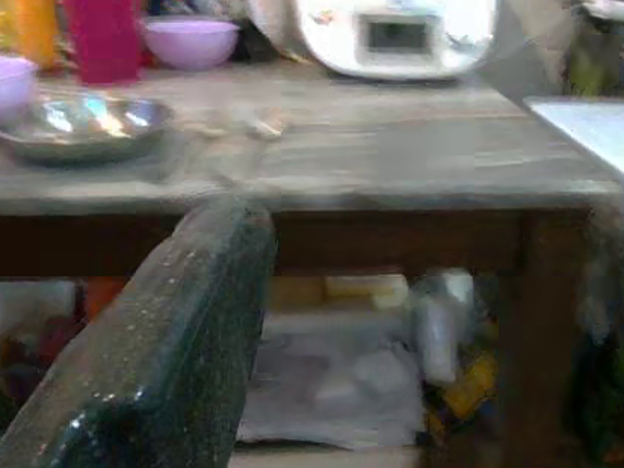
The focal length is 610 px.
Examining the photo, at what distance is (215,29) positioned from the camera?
0.967 metres

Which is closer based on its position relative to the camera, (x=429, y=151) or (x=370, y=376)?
(x=429, y=151)

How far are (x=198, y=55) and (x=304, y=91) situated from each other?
0.672 ft

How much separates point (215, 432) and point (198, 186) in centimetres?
44.3

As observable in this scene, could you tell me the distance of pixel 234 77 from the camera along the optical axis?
0.896 metres

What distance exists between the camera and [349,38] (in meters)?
0.854

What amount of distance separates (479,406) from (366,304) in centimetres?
25.1

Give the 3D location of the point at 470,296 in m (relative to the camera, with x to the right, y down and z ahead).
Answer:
(0.271, 0.108, 1.038)

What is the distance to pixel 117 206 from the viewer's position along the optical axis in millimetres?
506

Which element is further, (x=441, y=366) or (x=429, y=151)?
(x=441, y=366)

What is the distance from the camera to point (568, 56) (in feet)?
3.496

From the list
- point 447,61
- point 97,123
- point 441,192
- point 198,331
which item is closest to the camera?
point 198,331

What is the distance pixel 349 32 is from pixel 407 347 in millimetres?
508

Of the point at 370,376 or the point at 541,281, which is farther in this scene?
the point at 370,376

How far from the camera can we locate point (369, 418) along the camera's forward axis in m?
0.923

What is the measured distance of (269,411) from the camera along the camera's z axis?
0.918 m

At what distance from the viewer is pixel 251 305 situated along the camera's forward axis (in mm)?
89

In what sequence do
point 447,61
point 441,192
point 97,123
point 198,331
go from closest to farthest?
point 198,331
point 441,192
point 97,123
point 447,61

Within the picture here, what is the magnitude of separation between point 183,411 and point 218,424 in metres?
0.013

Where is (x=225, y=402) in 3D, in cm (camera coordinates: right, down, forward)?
(-1.1, 2.1, 8.0)

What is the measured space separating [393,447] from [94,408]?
94.9 cm

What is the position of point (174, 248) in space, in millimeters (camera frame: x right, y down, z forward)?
(-17, 2, 81)

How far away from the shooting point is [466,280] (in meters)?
1.085
